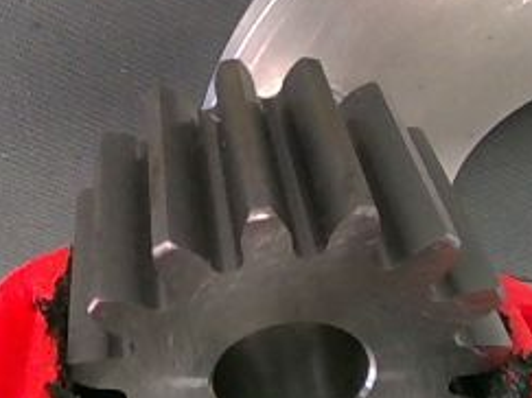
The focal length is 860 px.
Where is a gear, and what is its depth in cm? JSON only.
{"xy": [283, 298], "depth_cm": 7.4}
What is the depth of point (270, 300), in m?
0.074
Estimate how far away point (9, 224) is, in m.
0.154
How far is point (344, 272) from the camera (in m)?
0.073
